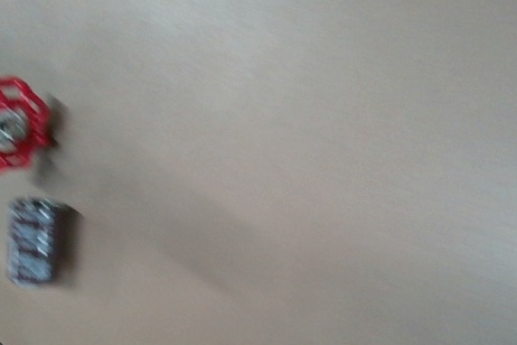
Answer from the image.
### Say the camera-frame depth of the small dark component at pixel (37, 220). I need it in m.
0.242 m

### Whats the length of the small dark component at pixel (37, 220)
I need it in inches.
2.0 in

